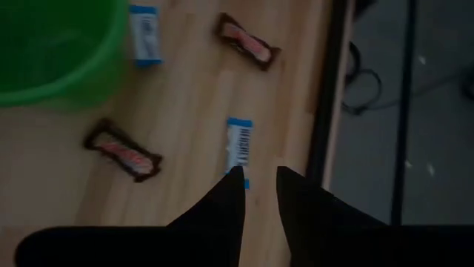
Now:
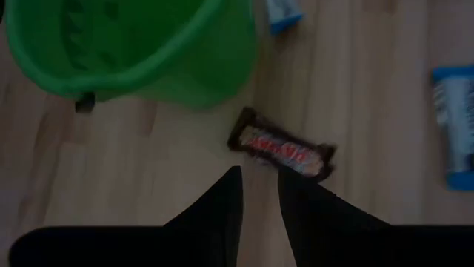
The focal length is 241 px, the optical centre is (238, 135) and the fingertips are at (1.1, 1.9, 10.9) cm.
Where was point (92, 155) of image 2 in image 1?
out of view
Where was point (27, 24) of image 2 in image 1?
out of view
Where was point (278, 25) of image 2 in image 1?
[142, 62]
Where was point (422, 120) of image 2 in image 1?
[218, 146]
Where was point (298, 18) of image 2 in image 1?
[157, 61]
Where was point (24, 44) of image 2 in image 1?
out of view
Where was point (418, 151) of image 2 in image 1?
[212, 164]
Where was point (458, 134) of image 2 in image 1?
[231, 156]
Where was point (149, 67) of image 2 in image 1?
[43, 94]
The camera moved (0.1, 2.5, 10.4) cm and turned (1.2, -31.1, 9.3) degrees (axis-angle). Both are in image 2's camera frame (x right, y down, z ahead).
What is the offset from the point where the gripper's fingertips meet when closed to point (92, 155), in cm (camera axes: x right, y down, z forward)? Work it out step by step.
In image 1: out of view, so can't triangulate
Depth by eye ≈ 28.6 cm
Right of the camera ≈ -17.6 cm
Down from the camera ≈ 2.4 cm
Offset = (right, down, depth) − fingertips = (-17.6, 2.4, 28.6) − (1.1, 1.9, 10.9) = (-18.7, 0.5, 17.7) cm
Between the fingers? no
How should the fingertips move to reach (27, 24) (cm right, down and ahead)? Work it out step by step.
In image 1: out of view, so can't triangulate
Depth by eye ≈ 14.1 cm
Right of the camera ≈ -12.5 cm
Down from the camera ≈ -6.5 cm
Offset = (right, down, depth) − fingertips = (-12.5, -6.5, 14.1) − (1.1, 1.9, 10.9) = (-13.6, -8.4, 3.2) cm
Between the fingers? no
